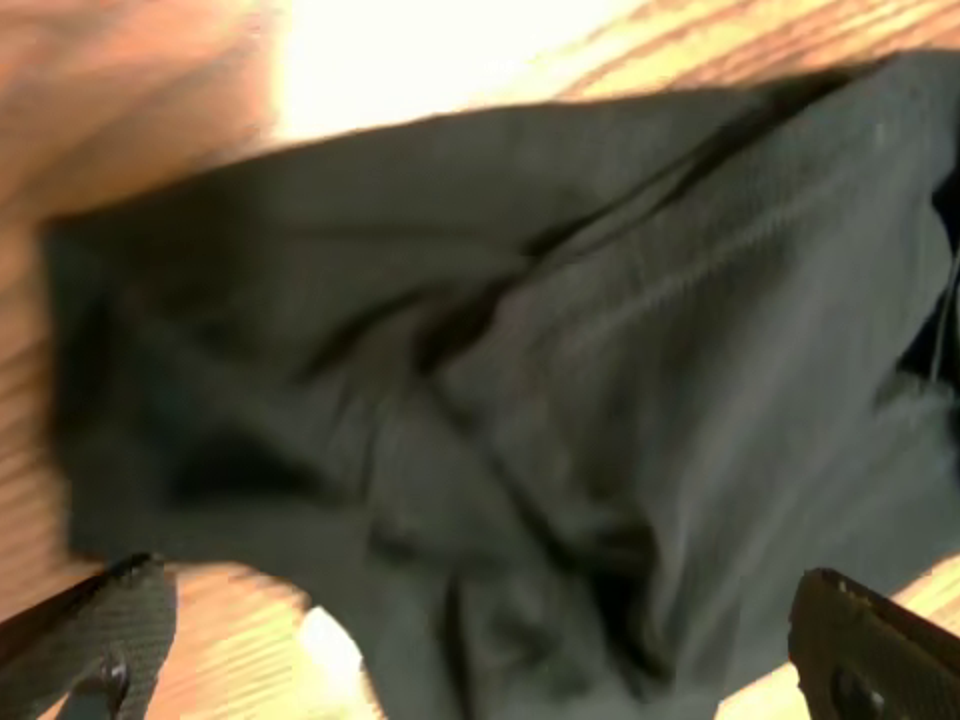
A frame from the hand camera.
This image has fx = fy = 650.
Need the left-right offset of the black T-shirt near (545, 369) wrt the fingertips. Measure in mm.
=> 17 millimetres right
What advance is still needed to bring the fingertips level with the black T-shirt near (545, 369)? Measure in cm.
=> approximately 8.8 centimetres
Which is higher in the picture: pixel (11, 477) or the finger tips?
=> pixel (11, 477)
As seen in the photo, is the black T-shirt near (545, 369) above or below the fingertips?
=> above
